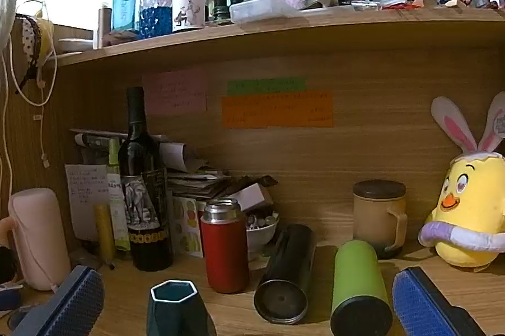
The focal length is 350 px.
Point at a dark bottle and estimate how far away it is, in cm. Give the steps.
Location: (142, 172)
Edge pixels: (121, 181), (165, 176)
Size in the image = sqrt((165 - 121)**2 + (181 - 176)**2) = 44 px
True size ~ 7.0 cm
Depth = focal length * true size / size in the image = 350 * 7.0 / 44 = 55.7 cm
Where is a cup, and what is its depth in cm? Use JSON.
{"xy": [33, 222], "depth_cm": 42.5}
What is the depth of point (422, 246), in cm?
54.9
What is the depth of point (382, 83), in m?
0.553
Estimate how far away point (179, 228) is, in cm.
59.5
